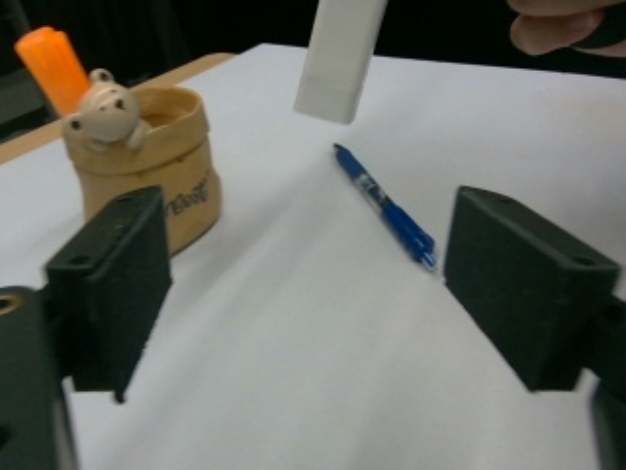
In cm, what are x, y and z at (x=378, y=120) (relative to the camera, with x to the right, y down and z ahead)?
(5.8, -10.3, 38.7)

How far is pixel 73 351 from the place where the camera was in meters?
0.071

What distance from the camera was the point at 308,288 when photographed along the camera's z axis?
8.92 inches

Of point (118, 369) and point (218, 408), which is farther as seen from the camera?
point (218, 408)

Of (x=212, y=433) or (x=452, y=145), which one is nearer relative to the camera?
(x=212, y=433)

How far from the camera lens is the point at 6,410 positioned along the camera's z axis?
0.157 ft

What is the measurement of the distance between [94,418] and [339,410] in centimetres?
10.2

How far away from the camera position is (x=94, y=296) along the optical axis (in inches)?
2.66

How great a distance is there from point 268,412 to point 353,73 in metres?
0.136

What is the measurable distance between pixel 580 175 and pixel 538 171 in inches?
1.00

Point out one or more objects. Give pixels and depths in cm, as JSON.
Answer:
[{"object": "blue pen", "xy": [386, 206], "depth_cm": 26.8}]

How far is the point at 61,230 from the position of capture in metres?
0.274

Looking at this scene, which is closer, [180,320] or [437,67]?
[180,320]

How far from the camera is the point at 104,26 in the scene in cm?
213.1

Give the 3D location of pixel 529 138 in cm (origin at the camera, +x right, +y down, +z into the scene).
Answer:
(17.0, -7.6, 34.9)

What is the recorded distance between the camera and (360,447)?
161 millimetres

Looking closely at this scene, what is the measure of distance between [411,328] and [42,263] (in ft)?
0.719

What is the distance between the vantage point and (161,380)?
0.184 m
